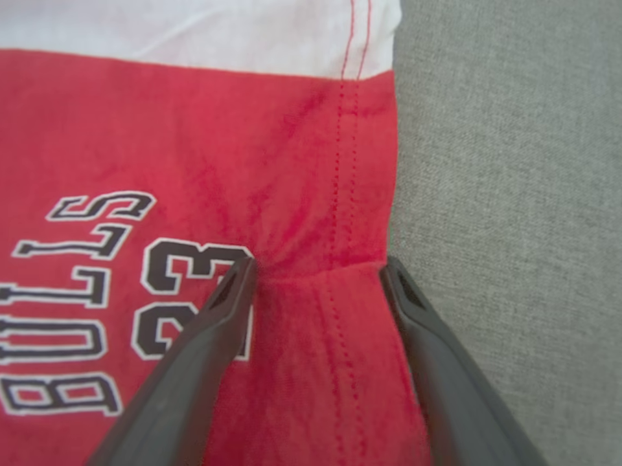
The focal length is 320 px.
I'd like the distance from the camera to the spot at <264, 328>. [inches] roughly 3.7 inches
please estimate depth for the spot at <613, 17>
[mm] roughly 119 millimeters
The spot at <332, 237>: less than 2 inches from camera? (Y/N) N
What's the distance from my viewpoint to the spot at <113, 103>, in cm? roughly 10.9 centimeters
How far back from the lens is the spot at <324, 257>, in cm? roughly 9.7 centimeters
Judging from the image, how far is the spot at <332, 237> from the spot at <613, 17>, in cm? roughly 14.3 centimeters
